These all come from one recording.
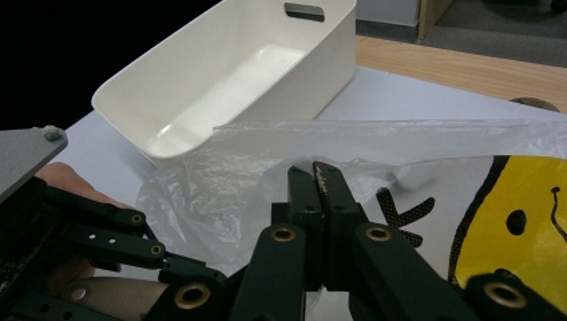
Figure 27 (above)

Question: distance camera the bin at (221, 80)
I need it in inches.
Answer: 17.4 inches

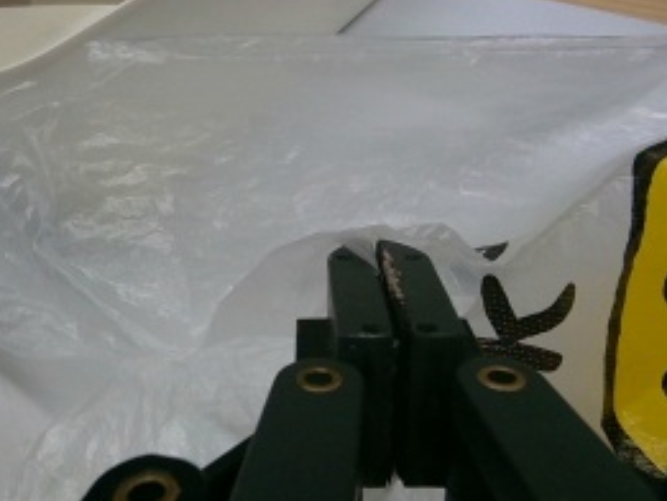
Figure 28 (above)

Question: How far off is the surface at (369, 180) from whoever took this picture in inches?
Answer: 9.1 inches

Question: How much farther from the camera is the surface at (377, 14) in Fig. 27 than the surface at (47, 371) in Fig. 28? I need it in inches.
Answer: 47.3 inches

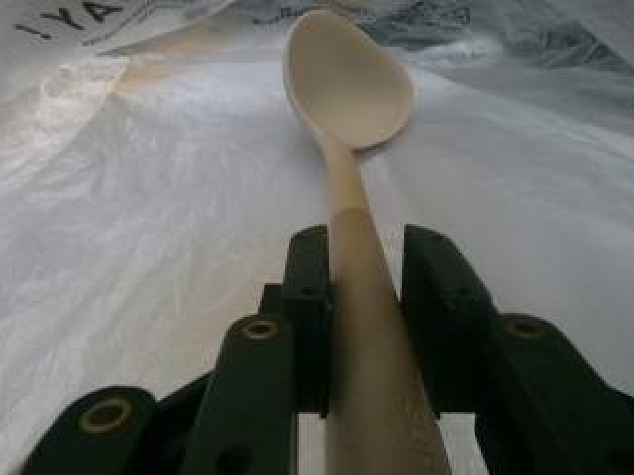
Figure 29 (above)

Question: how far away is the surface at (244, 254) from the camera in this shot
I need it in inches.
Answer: 8.2 inches

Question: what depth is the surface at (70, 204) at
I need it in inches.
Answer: 9.5 inches

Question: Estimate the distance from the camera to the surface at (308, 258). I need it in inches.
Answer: 3.7 inches

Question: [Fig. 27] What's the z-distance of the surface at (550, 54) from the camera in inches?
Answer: 44.3 inches

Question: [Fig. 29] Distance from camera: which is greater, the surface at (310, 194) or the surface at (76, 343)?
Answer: the surface at (310, 194)

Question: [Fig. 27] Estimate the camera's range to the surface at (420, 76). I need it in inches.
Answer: 14.6 inches

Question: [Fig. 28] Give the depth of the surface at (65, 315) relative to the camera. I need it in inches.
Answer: 9.0 inches

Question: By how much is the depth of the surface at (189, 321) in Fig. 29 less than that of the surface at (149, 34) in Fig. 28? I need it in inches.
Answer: 1.4 inches

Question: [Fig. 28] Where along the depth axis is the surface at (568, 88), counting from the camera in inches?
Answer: 9.7 inches

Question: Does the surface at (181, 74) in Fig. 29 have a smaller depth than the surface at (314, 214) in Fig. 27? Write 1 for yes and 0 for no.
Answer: 0

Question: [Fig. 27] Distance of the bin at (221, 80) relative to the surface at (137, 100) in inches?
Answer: 5.0 inches

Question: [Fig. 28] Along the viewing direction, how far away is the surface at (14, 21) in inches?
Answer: 13.8 inches

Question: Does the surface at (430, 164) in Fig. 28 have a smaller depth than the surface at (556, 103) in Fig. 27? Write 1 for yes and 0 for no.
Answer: 1

